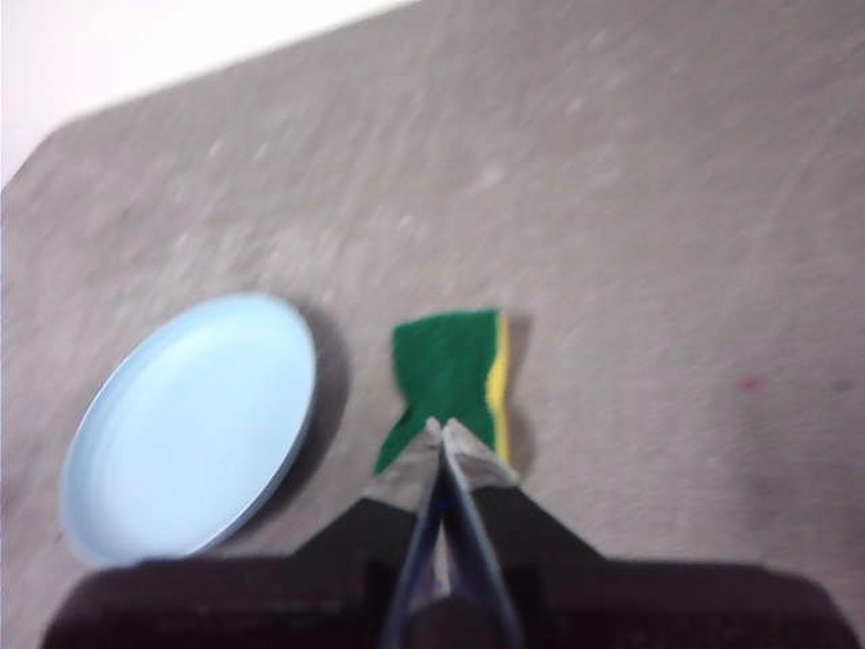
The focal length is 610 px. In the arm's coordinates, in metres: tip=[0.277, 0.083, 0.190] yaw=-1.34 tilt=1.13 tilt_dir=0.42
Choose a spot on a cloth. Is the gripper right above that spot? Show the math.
Cloth: at (452, 384)
Where the gripper would land: (592, 645)
Error right in the image ≈ -0.048 m
Error up in the image ≈ 0.119 m
Image right, in the arm's axes = (cos(yaw), sin(yaw)) = (cos(-1.34), sin(-1.34)) = (0.229, -0.973)
Image up, in the arm's axes = (-sin(yaw), cos(yaw)) = (0.973, 0.229)
Move = error right · image right + error up · image up = -0.048 · (0.229, -0.973) + 0.119 · (0.973, 0.229) = (0.105, 0.074) m
New position = tip + move = (0.277, 0.083) + (0.105, 0.074) = (0.382, 0.157) m
Distance to move = √(0.105² + 0.074²) = 0.128 m
Lined up (within 0.02 m)? 0.128 ≥ 0.02, so no
